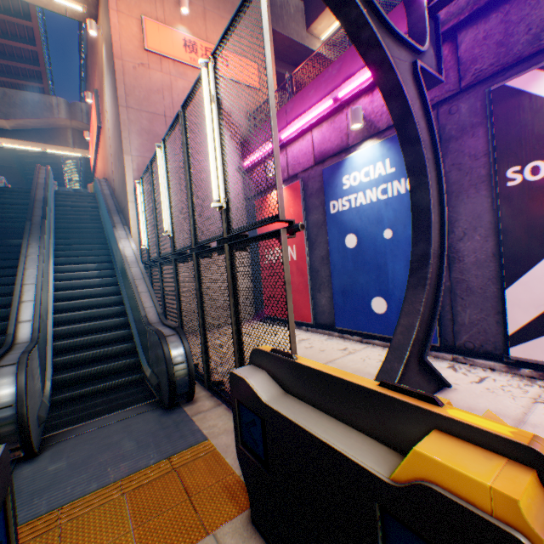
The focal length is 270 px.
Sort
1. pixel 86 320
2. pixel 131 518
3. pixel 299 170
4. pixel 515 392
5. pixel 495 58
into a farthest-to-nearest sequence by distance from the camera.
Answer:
pixel 299 170 → pixel 86 320 → pixel 495 58 → pixel 515 392 → pixel 131 518

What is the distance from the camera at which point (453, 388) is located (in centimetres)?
409

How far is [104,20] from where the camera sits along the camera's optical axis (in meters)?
9.52

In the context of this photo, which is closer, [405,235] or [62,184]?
[405,235]

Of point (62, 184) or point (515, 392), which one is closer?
point (515, 392)

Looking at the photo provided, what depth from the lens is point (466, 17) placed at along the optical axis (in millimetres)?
4477

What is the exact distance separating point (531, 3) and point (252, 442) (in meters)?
6.78

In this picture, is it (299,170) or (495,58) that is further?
(299,170)

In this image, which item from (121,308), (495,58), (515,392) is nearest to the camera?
(515,392)

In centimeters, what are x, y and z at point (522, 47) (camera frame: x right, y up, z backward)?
(374, 336, -406)

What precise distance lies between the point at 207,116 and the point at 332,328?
20.0 feet

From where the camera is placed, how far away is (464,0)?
4.45 m

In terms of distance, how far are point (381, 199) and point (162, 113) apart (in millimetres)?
7930

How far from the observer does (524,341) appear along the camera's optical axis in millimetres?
4242

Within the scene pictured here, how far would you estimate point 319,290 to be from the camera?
26.3 feet

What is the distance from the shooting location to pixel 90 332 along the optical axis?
20.2 ft

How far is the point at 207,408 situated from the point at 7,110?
2454 centimetres

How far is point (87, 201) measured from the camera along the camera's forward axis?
11.4m

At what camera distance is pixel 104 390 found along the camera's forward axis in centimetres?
509

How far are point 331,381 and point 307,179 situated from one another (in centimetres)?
725

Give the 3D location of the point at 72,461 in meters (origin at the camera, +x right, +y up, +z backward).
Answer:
(-2.33, -2.22, -3.18)

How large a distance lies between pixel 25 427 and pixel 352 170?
7.23 m

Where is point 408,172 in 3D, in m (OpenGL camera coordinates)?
(2.08, 1.52, -4.15)
